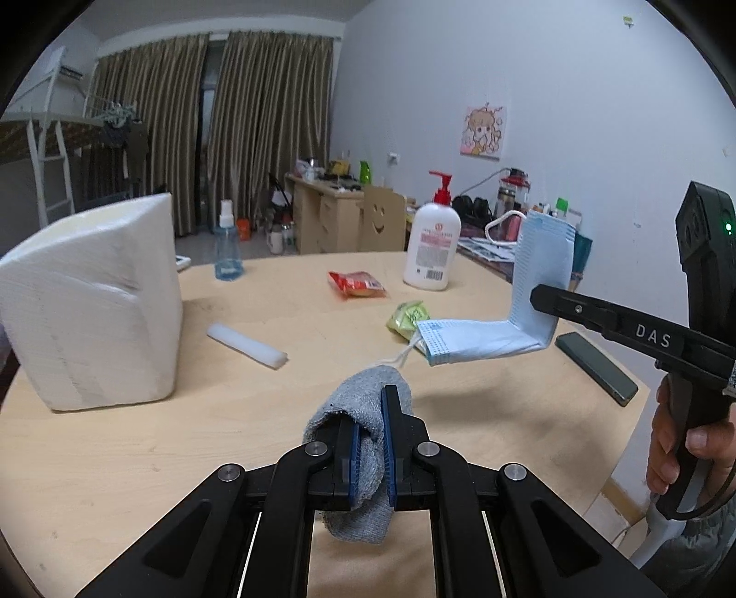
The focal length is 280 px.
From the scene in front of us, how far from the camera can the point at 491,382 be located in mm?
289

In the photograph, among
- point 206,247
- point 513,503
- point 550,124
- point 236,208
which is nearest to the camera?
point 513,503

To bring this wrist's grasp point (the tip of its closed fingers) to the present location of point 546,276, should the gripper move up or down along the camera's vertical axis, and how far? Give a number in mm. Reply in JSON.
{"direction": "up", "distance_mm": 65}

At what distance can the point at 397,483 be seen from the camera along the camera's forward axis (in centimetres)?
6.6

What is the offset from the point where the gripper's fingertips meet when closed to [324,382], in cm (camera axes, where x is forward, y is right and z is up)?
(13.1, -4.3, -2.4)

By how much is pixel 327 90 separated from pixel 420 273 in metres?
3.586

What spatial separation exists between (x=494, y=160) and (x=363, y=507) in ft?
4.955

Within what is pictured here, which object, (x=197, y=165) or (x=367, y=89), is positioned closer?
(x=367, y=89)

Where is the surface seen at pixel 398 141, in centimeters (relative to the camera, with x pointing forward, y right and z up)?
(183.0, 21.8, 134.9)

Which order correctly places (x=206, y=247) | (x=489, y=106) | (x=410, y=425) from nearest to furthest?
(x=410, y=425) → (x=489, y=106) → (x=206, y=247)

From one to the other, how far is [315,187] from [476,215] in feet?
4.081

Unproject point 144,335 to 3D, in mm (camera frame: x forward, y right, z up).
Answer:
(167, -173, -11)

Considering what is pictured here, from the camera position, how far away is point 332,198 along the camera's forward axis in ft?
5.394

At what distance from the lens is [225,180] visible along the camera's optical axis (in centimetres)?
274.6

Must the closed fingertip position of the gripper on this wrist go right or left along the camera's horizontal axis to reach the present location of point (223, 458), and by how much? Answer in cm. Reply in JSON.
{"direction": "left", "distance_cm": 10.8}

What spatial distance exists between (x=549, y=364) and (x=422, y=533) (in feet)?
0.969

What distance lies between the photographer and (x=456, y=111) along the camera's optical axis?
1.268 metres

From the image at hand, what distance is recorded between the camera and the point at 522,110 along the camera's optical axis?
0.908m

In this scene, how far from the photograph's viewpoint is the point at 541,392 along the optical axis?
0.281m

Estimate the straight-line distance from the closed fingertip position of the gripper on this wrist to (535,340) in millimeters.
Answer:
130

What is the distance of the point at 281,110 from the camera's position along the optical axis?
8.495 feet

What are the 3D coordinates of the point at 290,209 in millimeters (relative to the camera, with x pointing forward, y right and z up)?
(2719, -830, 1152)

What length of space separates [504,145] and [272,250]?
2.193m

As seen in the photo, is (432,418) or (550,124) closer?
(432,418)

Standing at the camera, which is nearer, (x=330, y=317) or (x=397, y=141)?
(x=330, y=317)

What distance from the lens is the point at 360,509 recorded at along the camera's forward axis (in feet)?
0.294

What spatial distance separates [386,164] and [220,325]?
2.157m
